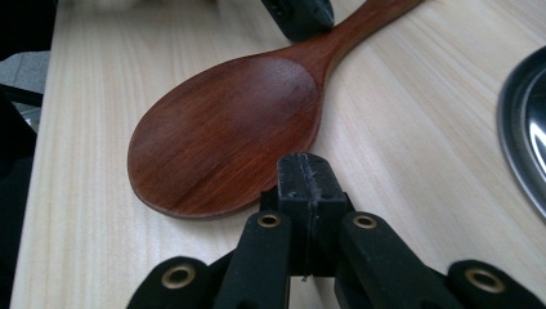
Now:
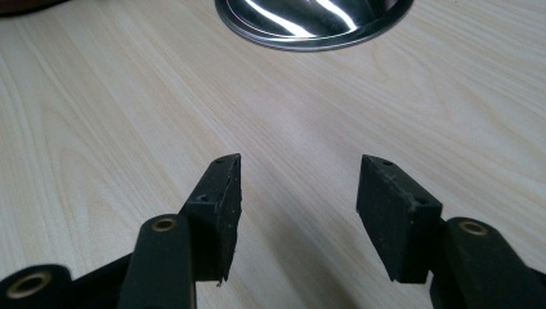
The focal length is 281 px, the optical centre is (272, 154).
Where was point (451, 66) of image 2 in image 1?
out of view
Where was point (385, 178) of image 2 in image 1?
on the gripper
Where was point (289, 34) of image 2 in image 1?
out of view
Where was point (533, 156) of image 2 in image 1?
out of view
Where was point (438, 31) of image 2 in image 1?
out of view
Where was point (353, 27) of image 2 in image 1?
out of view
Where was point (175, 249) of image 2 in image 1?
on the gripper
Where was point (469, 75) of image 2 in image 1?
out of view
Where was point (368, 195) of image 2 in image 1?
on the gripper
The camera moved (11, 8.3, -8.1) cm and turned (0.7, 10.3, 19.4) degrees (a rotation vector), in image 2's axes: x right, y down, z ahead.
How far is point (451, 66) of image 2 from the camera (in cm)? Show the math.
In image 1: out of view, so can't triangulate
Estimated depth ≈ 16.2 cm
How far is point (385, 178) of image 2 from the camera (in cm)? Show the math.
In image 1: it moves with the camera, so can't triangulate
Estimated depth ≈ 7.8 cm
